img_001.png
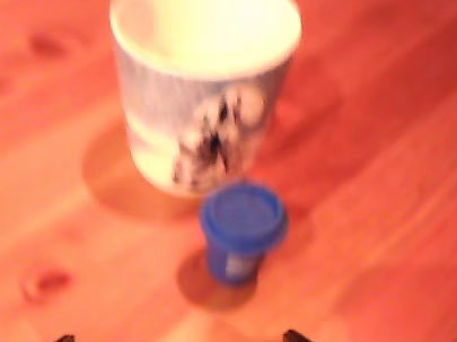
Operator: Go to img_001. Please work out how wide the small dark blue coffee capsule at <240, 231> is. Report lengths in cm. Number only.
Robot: 3.4
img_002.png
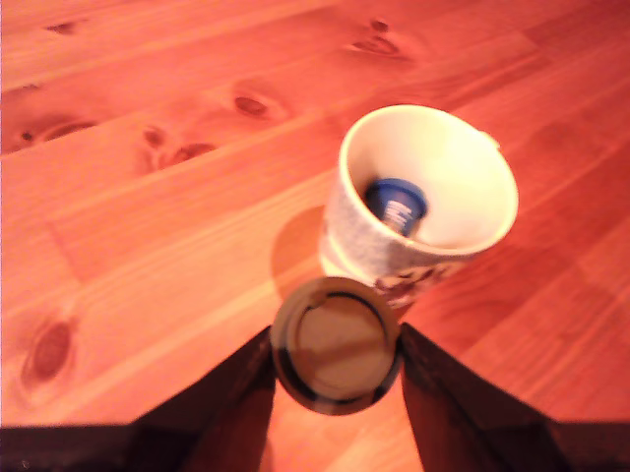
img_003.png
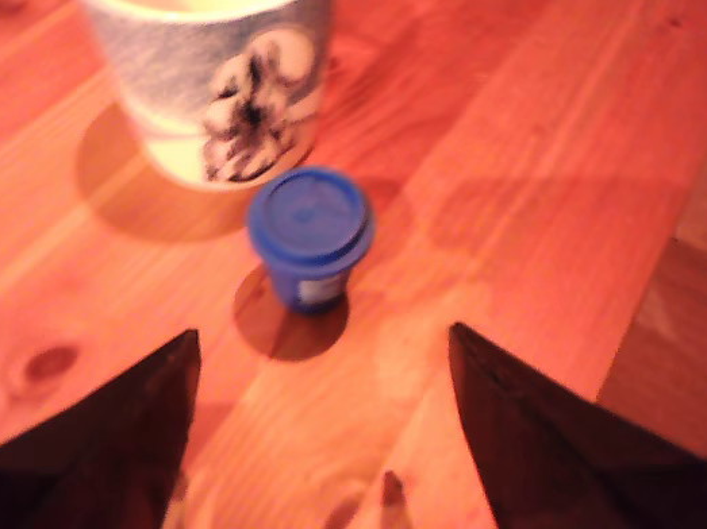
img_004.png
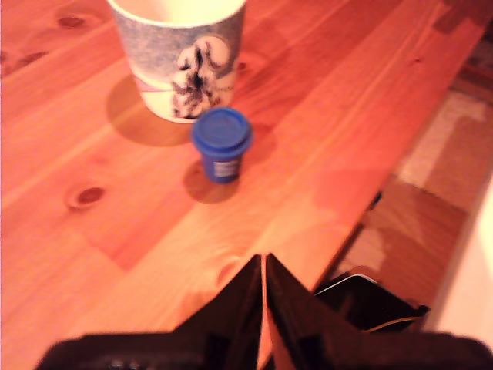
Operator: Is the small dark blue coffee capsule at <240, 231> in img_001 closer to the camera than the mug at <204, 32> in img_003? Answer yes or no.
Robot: No.
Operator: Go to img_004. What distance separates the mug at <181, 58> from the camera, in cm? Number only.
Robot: 20.4
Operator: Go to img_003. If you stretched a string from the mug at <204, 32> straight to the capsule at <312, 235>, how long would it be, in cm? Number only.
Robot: 6.2
